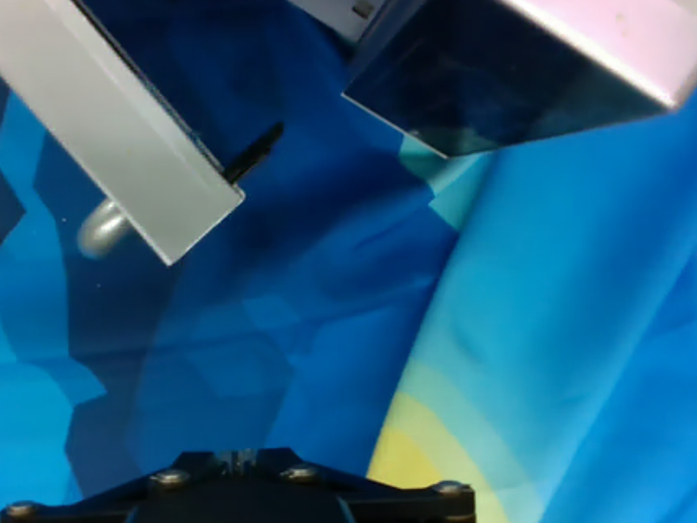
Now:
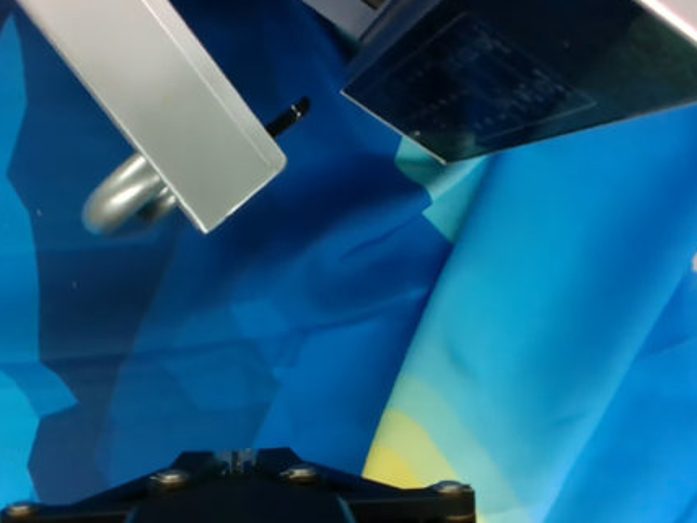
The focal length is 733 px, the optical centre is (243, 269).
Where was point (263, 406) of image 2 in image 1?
[279, 394]
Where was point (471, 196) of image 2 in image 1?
[476, 187]
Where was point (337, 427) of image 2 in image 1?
[351, 412]
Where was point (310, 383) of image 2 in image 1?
[323, 371]
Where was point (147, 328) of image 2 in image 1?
[167, 323]
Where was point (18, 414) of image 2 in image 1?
[52, 406]
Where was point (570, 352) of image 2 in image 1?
[576, 335]
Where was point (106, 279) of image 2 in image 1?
[128, 278]
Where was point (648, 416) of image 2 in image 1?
[658, 395]
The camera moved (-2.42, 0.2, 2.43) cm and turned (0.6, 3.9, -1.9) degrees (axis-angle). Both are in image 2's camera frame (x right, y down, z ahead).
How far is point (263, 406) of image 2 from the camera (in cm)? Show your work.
In image 1: (279, 394)
Lens distortion: small
With the camera's turn undone = (279, 394) rotated by (-0.6, -3.9, 1.9) degrees = (225, 402)
Disparity in x = 225 - 263 = -38 px
Pixels from centre = 225 - 243 = -18 px
Depth = (focal length × move right - pixels from centre × move ahead) / disparity = (733 × (-2.42) - (-18) × 2.43) / (-38) = (-1773.86 - (-43.74)) / (-38) = -1730.12 / (-38) = 45.5 cm
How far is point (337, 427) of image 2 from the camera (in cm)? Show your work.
In image 1: (351, 412)
Lens distortion: small
With the camera's turn undone = (351, 412) rotated by (-0.6, -3.9, 1.9) degrees = (296, 422)
Disparity in x = 296 - 337 = -41 px
Pixels from centre = 296 - 243 = 53 px
Depth = (focal length × move right - pixels from centre × move ahead) / disparity = (733 × (-2.42) - 53 × 2.43) / (-41) = (-1773.86 - 128.79) / (-41) = -1902.65 / (-41) = 46.4 cm
